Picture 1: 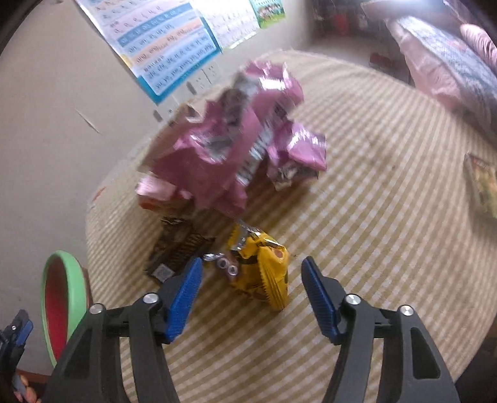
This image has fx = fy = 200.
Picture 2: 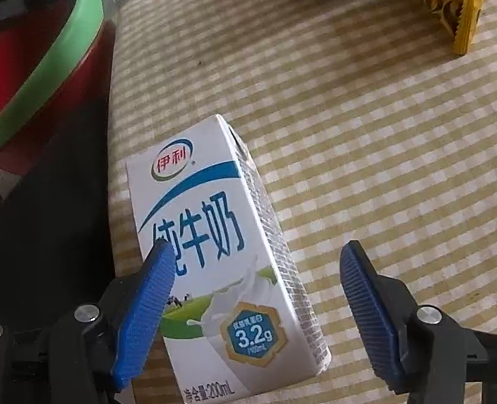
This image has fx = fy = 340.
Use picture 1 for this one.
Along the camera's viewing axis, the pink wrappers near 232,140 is 124 mm out.
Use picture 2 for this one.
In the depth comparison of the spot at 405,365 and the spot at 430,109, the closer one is the spot at 405,365.
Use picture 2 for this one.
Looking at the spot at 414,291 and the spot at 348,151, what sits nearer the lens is the spot at 414,291.
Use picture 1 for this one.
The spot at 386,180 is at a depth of 138 mm.
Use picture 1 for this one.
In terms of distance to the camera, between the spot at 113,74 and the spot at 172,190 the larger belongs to the spot at 113,74.
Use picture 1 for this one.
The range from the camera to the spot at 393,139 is 153 mm.
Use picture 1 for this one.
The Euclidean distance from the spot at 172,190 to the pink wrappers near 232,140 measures 68 mm.
